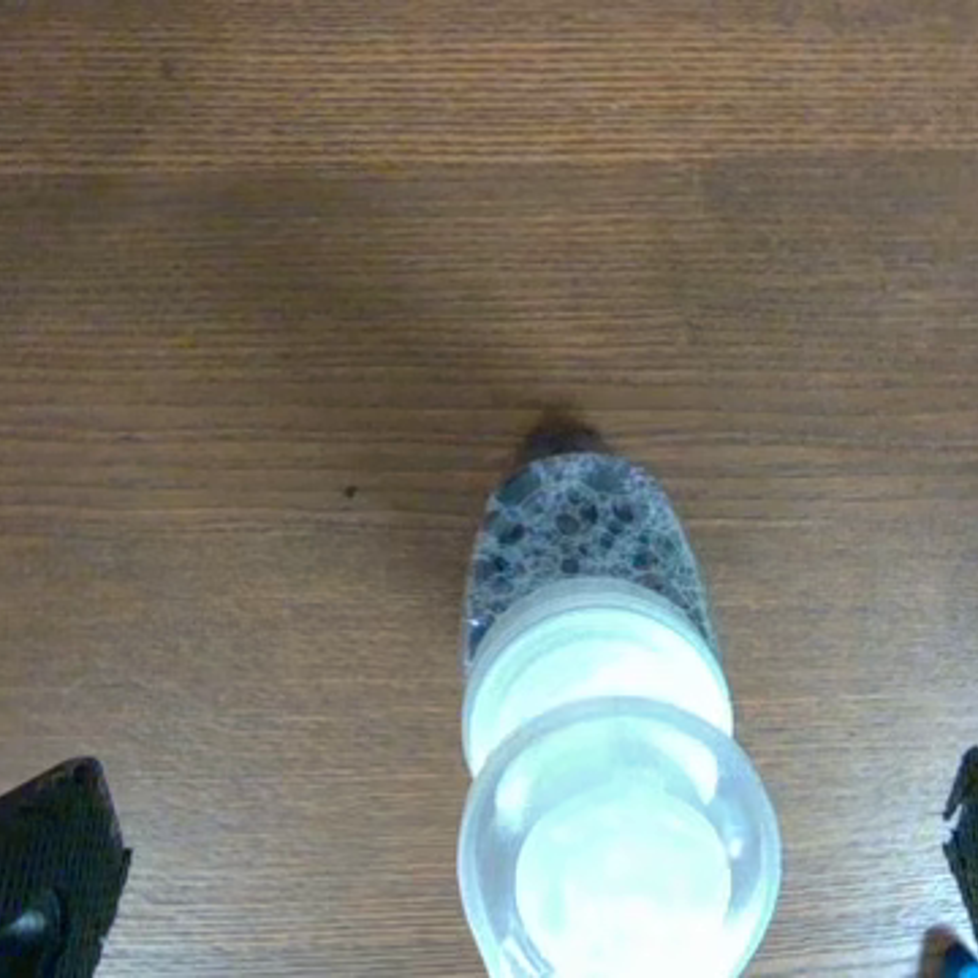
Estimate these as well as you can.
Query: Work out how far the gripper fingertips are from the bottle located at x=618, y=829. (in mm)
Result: That's about 9mm.
